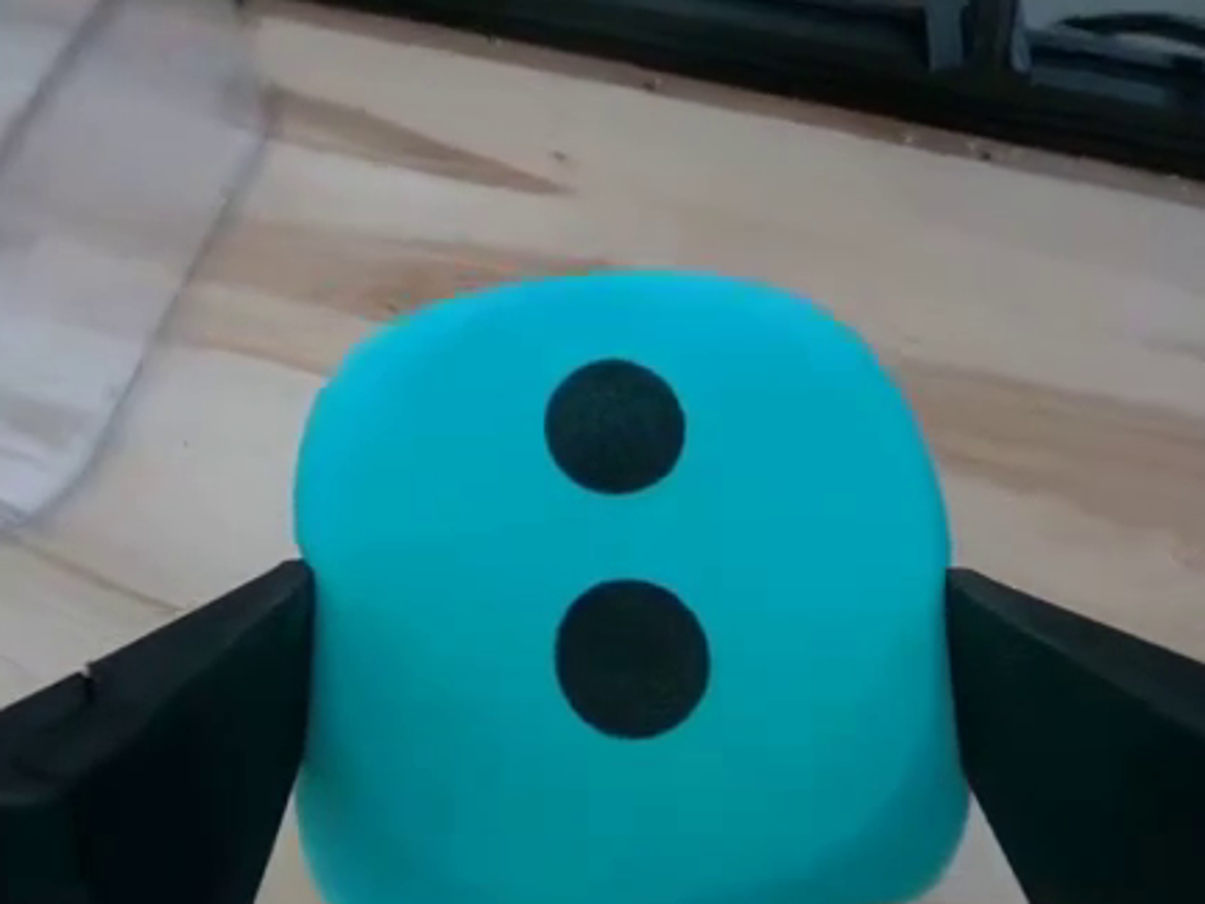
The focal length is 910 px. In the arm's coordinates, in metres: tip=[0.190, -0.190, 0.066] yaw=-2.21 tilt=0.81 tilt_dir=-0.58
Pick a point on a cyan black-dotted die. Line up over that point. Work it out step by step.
Cyan black-dotted die: at (628, 598)
Going straight down, the gripper lands at: (632, 603)
Gap right in the image ≈ 0.000 m
Gap up in the image ≈ -0.001 m
Image right, in the arm's axes = (cos(yaw), sin(yaw)) = (cos(-2.21), sin(-2.21)) = (-0.597, -0.803)
Image up, in the arm's axes = (-sin(yaw), cos(yaw)) = (0.803, -0.597)
Move = gap right · image right + gap up · image up = 0.000 · (-0.597, -0.803) + (-0.001) · (0.803, -0.597) = (-0.001, 0.001) m
Target = tip + move = (0.190, -0.190) + (-0.001, 0.001) = (0.189, -0.189) m
Length of the move = √((-0.001)² + 0.001²) = 0.001 m
Lined up before the move (within 0.02 m)? 0.001 < 0.02, so yes
